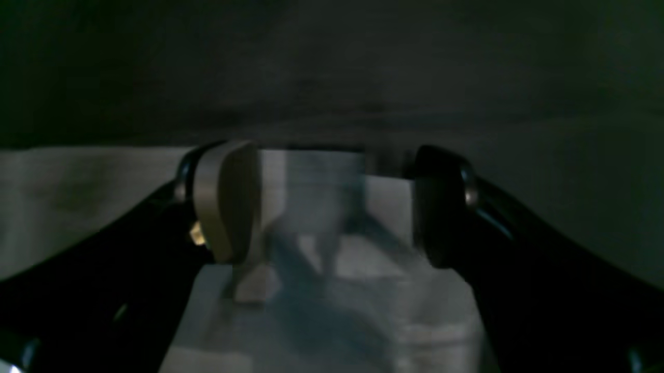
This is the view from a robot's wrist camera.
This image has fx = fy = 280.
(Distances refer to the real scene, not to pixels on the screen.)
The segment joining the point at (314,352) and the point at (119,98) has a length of 15.0 centimetres.
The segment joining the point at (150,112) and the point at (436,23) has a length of 13.6 centimetres.
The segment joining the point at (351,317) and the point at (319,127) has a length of 9.4 centimetres.
